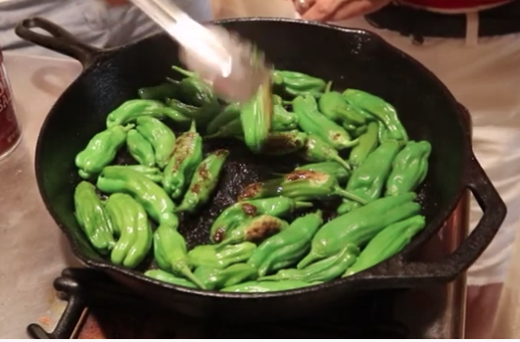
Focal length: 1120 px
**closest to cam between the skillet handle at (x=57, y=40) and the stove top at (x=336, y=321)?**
The stove top.

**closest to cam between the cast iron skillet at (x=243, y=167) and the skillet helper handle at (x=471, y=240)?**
The skillet helper handle.

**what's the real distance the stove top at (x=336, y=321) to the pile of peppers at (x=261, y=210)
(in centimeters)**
10.9cm.

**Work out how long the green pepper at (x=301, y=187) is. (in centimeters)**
9.6cm.

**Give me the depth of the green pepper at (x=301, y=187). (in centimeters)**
88.3cm.

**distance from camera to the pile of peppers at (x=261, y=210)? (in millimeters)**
869mm.

